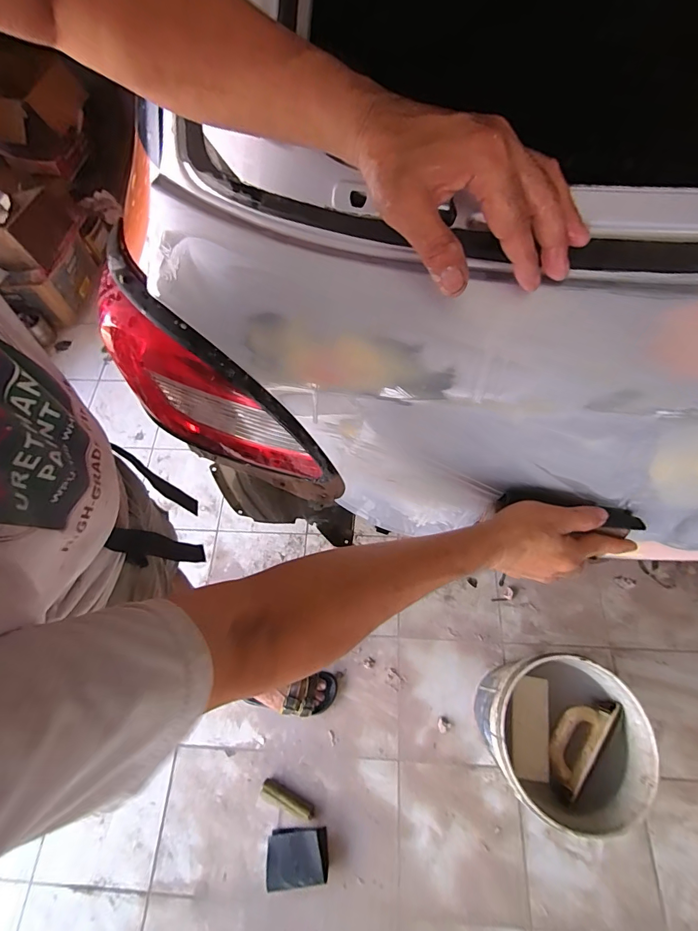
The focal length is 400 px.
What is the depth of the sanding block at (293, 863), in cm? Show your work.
Opposite edges: (297, 826), (297, 889)
Physical size ≈ 14.9 cm
Apparent size = 889 − 826 = 63 px
Distance from the camera = focal length × physical size / apparent size = 400 × 14.9 / 63 = 94.6 cm
